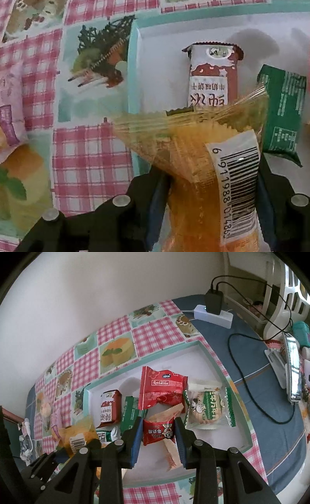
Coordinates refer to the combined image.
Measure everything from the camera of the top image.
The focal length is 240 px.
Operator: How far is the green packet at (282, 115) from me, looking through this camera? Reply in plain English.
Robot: 166 mm, roughly.
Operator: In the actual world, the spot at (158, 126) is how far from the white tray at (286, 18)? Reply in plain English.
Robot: approx 203 mm
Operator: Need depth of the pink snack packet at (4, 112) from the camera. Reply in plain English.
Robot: The depth is 212 mm.
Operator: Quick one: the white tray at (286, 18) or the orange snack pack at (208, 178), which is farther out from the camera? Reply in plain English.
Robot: The white tray is further.
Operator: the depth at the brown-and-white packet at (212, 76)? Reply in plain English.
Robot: 185 mm from the camera.
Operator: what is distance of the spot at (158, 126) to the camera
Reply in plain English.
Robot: Somewhere near 100 mm.
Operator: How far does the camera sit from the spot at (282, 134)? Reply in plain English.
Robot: About 163 mm from the camera.
